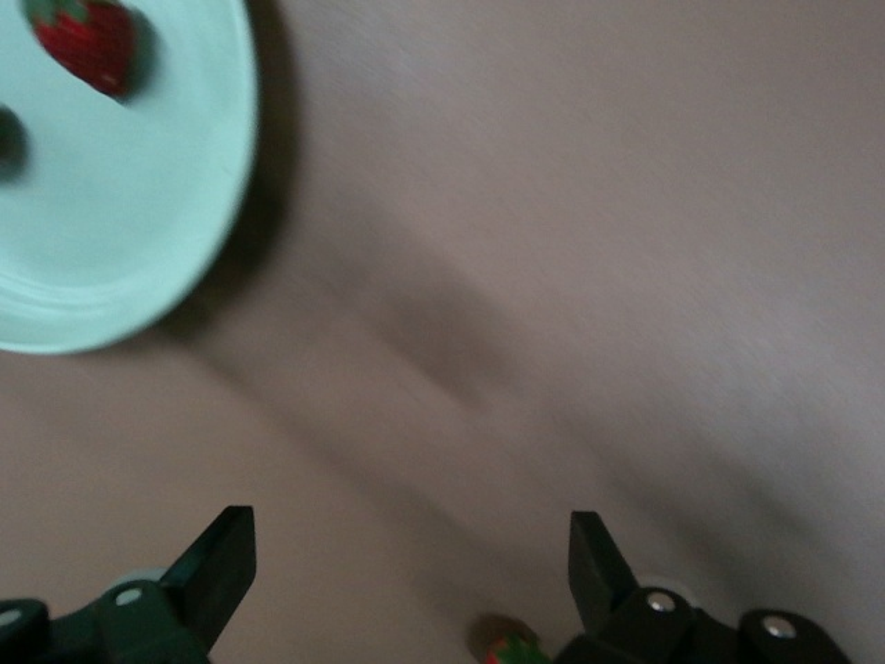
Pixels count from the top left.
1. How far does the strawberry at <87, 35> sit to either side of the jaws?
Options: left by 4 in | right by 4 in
left by 4 in
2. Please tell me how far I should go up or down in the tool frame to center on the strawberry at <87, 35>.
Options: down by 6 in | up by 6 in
up by 6 in
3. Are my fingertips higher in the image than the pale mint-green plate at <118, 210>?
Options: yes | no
no
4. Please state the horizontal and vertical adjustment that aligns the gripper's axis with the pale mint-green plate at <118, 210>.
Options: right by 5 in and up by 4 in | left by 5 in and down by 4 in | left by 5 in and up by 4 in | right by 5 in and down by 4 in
left by 5 in and up by 4 in
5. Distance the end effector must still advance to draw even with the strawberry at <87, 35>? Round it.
1 in
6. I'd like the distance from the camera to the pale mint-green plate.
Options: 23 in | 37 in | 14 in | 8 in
8 in
